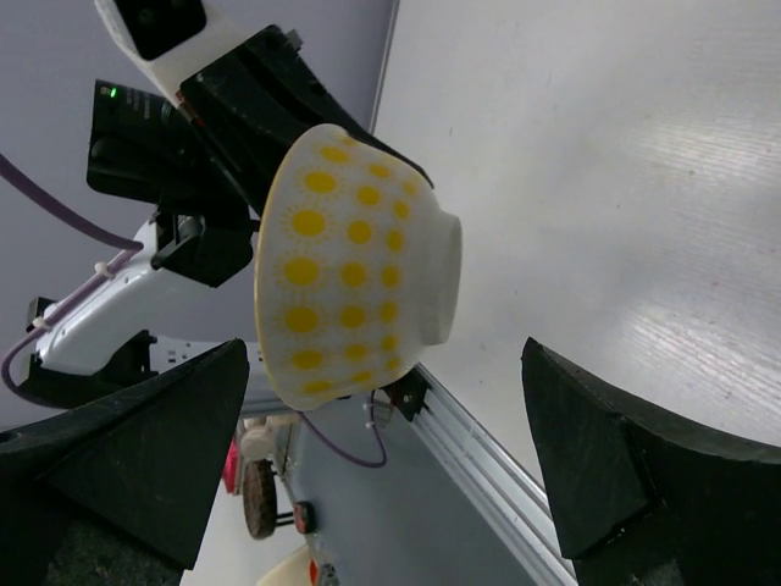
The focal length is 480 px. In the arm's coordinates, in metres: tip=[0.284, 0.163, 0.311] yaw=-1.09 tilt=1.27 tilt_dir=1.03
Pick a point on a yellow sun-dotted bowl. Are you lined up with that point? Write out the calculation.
Yellow sun-dotted bowl: pixel (359, 255)
Where the gripper would land if it went straight down: right of the picture
Error right in the picture ~ -0.007 m
Error up in the picture ~ 0.030 m
Picture right, in the arm's axes = (cos(yaw), sin(yaw)) = (cos(-1.09), sin(-1.09)) = (0.462, -0.887)
Picture up, in the arm's axes = (-sin(yaw), cos(yaw)) = (0.887, 0.462)
Move = error right * picture right + error up * picture up = -0.007 * (0.462, -0.887) + 0.030 * (0.887, 0.462) = (0.023, 0.020) m
Goal = tip + move = (0.284, 0.163) + (0.023, 0.020) = (0.307, 0.183) m
Length of the move = sqrt(0.023**2 + 0.020**2) = 0.030 m
Lined up (within 0.02 m)? 0.030 >= 0.02, so no
